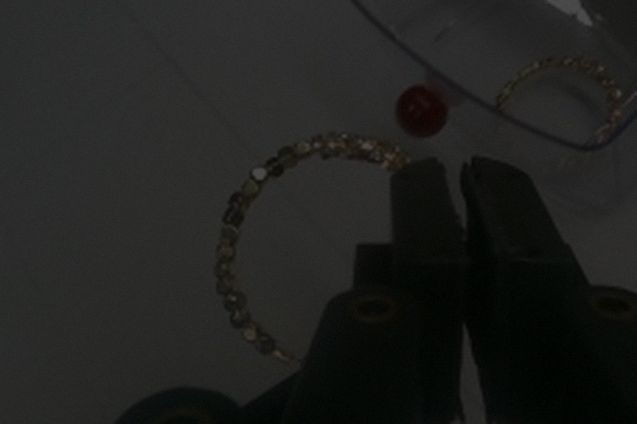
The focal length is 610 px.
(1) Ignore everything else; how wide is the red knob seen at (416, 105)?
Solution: Roughly 0.6 inches.
